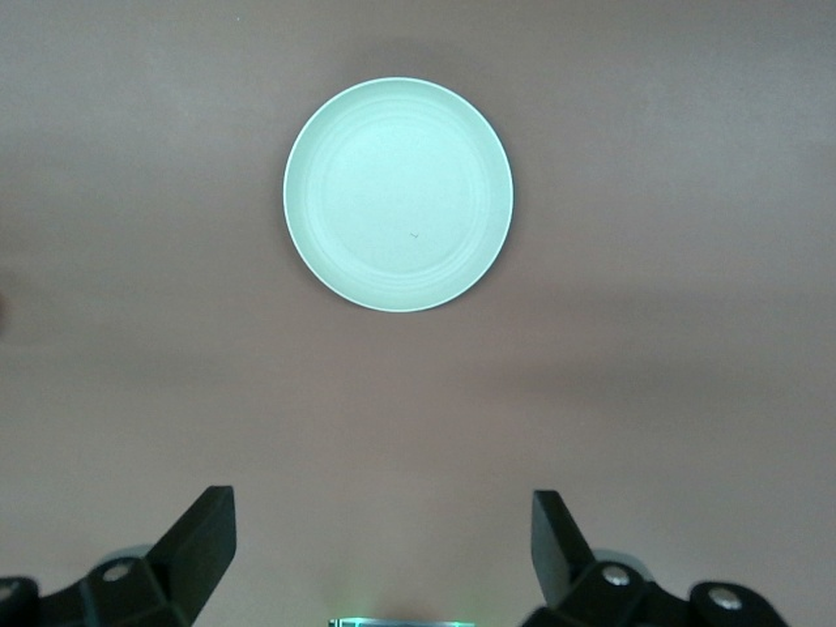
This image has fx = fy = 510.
> Depth reading at the green plate seen at (399, 190)? (in mm) Reply in plain English.
513 mm from the camera.
